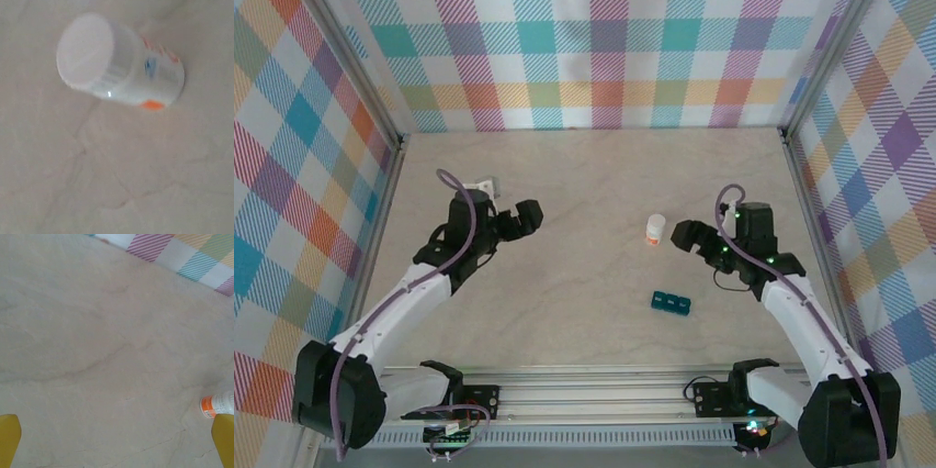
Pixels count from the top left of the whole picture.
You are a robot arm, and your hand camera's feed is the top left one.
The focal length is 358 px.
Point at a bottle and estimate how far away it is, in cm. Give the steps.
Location: (117, 64)
Edge pixels: (106, 98), (135, 32)
Span in the image = sqrt((135 - 106)^2 + (98 - 32)^2) = 72 px
Real span: about 4.0 cm
Depth = focal length * real span / span in the image = 358 * 4.0 / 72 = 19.9 cm
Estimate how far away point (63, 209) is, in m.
0.299
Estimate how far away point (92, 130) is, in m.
0.288
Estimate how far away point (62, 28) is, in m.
0.322
